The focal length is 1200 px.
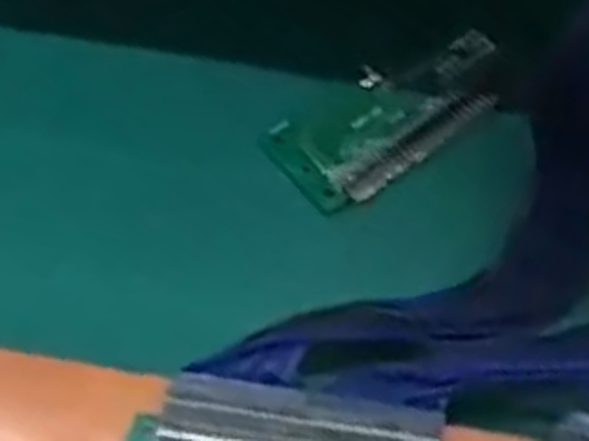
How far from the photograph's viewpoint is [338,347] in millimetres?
361

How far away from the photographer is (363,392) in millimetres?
354

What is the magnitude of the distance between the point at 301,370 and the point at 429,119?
10.4 cm

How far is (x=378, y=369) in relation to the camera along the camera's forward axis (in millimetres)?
358

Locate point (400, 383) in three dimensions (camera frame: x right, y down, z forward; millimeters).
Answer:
(32, 49, 355)

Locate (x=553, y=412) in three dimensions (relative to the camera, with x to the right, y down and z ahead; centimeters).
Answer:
(7.7, 5.7, 34.9)

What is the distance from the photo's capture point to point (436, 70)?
1.364 feet

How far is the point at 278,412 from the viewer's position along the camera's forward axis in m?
0.350

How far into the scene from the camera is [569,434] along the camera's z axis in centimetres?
33.8

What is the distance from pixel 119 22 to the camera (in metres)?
0.530

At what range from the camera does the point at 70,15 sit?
0.520 metres

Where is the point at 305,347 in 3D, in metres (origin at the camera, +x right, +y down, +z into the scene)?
(0.004, 0.038, 0.361)

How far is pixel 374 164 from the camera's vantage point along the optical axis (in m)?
0.400
